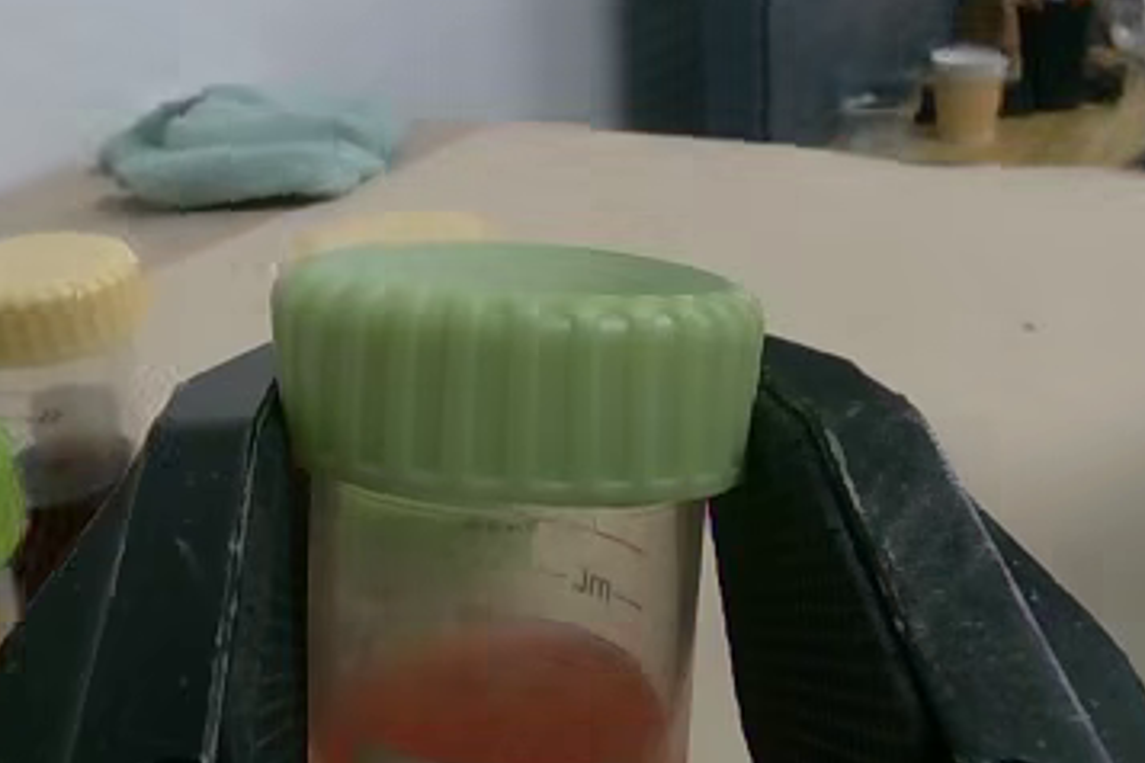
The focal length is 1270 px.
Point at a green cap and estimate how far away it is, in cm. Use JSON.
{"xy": [466, 373], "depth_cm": 7.7}
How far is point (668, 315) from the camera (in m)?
0.077
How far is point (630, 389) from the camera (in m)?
0.076
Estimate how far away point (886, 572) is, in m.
0.066
